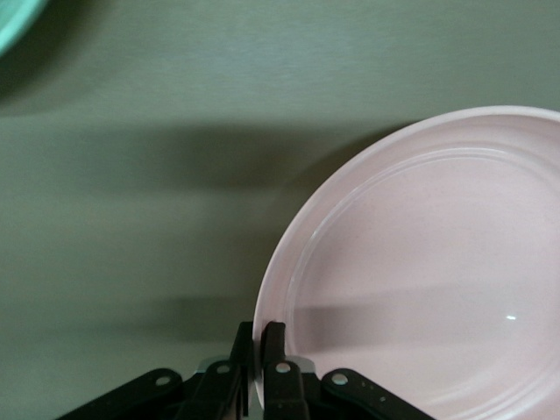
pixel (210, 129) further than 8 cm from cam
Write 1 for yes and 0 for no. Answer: 1
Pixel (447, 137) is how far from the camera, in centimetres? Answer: 13.7
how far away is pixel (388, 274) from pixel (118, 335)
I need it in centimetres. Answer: 14.0
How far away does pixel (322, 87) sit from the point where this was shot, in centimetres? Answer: 14.3
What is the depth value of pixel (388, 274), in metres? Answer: 0.162
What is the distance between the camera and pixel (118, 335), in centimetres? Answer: 17.4
